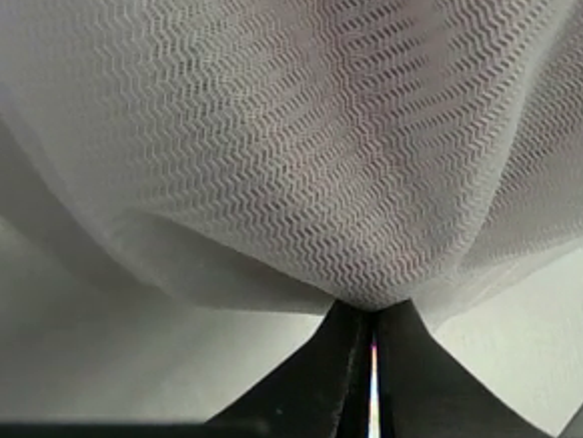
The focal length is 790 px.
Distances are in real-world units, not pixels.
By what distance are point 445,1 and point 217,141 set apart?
0.121 ft

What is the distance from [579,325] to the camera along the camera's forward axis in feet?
0.814

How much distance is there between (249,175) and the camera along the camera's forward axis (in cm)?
11.2

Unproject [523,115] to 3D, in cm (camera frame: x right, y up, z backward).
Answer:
(3.6, 1.6, -11.8)

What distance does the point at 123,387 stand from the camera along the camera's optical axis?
0.140m

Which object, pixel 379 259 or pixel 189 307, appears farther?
pixel 189 307

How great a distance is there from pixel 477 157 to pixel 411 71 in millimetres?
16

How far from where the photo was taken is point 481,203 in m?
0.122

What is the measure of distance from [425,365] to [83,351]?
62mm

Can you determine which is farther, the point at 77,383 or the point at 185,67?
the point at 77,383

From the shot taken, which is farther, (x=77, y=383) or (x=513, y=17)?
(x=77, y=383)

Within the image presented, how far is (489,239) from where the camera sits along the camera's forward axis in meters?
0.132

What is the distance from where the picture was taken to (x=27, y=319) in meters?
0.127

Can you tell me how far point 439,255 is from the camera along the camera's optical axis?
0.125 m

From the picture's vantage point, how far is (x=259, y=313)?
15.7cm

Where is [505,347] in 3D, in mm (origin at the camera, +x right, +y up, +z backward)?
(61, -37, -220)

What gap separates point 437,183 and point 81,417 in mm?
71

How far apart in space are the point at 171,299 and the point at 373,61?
5.8 centimetres

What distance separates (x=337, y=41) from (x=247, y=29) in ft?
0.044

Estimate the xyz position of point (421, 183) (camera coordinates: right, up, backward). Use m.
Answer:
(0.020, 0.006, -0.119)

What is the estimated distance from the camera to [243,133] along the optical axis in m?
0.110
